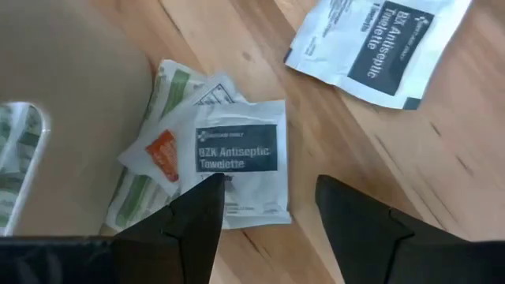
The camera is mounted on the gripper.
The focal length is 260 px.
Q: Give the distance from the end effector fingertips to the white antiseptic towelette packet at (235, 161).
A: around 22 millimeters
